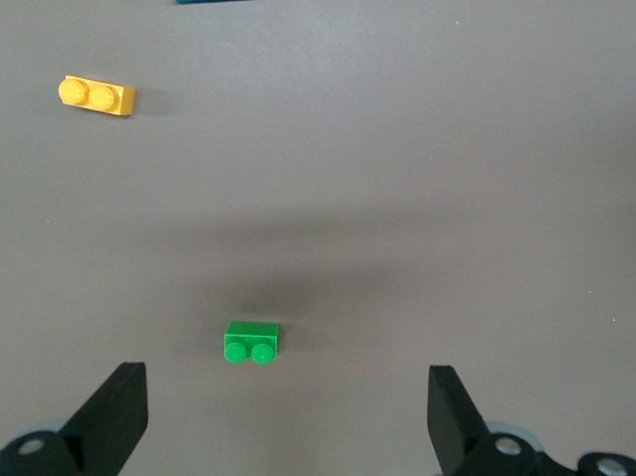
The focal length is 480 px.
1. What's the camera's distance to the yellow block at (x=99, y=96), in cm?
50.6 cm
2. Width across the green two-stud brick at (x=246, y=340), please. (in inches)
1.7 in
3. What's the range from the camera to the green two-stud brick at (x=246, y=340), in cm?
56.3 cm
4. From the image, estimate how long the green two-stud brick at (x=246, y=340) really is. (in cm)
6.2 cm
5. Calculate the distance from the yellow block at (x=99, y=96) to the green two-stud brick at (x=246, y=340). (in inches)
12.6 in
